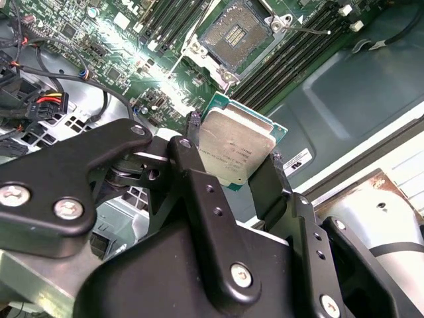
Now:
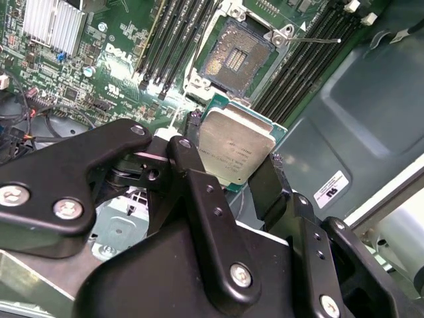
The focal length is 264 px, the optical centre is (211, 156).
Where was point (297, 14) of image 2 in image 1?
[298, 7]
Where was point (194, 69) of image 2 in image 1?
[195, 35]
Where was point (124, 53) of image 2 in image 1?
[131, 3]
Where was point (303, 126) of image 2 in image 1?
[282, 111]
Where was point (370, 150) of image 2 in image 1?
[335, 133]
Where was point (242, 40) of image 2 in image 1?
[244, 18]
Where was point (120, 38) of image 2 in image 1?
out of view
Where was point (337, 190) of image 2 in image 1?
[301, 163]
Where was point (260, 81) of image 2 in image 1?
[252, 61]
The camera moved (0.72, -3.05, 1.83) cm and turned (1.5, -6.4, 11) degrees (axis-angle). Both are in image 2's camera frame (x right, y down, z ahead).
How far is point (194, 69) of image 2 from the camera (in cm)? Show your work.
Match in image 1: (195, 35)
Lens distortion: small
Corrected for the turn = (195, 35) rotated by (-1.5, 6.4, -11) degrees = (203, 46)
Parallax in y = 46 - 69 = -23 px
Pixels from centre = 46 - 156 = -110 px
Depth = (focal length · move down - pixels from centre · move ahead) / parallax = (264 · (-3.05) - (-110) · 1.83) / (-23) = (-805.2 - (-201.3)) / (-23) = -603.9 / (-23) = 26.3 cm
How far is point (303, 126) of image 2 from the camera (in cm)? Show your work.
Match in image 1: (282, 111)
Lens distortion: small
Corrected for the turn = (282, 111) rotated by (-1.5, 6.4, -11) degrees = (304, 101)
Parallax in y = 101 - 126 = -25 px
Pixels from centre = 101 - 156 = -55 px
Depth = (focal length · move down - pixels from centre · move ahead) / parallax = (264 · (-3.05) - (-55) · 1.83) / (-25) = (-805.2 - (-100.65)) / (-25) = -704.55 / (-25) = 28.2 cm
